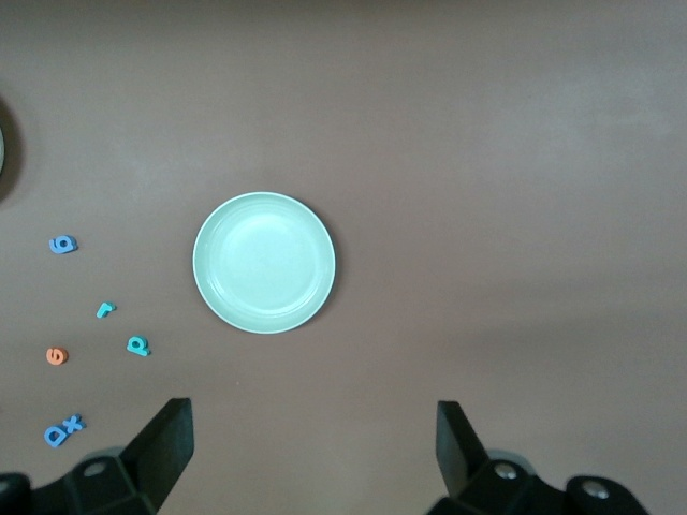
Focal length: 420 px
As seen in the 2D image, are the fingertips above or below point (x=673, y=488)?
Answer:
above
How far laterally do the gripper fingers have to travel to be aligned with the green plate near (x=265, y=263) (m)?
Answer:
left by 0.100 m
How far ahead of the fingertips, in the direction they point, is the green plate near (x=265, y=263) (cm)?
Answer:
43.6 cm
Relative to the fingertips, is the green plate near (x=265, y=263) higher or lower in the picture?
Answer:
higher
